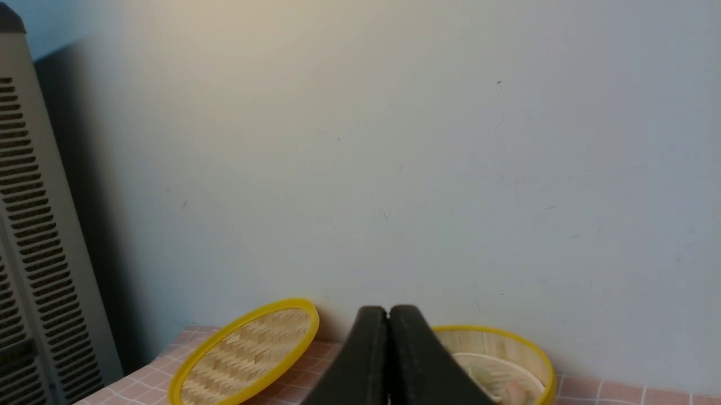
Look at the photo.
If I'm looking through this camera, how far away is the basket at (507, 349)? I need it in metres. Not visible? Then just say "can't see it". ~0.677 metres
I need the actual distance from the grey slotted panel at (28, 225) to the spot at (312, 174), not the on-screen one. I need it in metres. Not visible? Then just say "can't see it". ~0.517 metres
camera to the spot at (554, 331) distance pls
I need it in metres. ~0.647 metres
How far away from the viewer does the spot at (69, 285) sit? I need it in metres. ~0.933 metres
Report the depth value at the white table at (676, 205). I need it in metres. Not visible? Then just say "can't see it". can't see it
